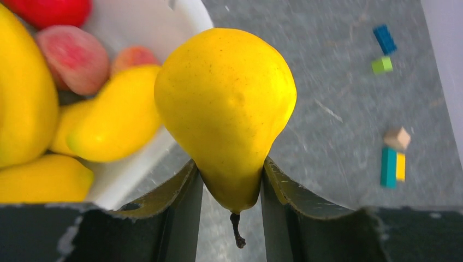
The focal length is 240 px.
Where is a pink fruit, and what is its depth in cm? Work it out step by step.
Pixel: (72, 50)
Edge pixels: (50, 70), (102, 46)
Size in pixels = sqrt((102 - 50)^2 + (70 - 46)^2) = 57 px
Physical size: about 5.8 cm
Depth = focal length * physical size / size in pixels = 240 * 5.8 / 57 = 24.4 cm
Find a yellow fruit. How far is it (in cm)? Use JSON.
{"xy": [52, 179], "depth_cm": 22.3}
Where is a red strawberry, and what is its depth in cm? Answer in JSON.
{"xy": [43, 13], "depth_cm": 23.5}
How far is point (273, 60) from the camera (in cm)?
10.6
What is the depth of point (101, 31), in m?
0.292
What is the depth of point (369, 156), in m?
0.454
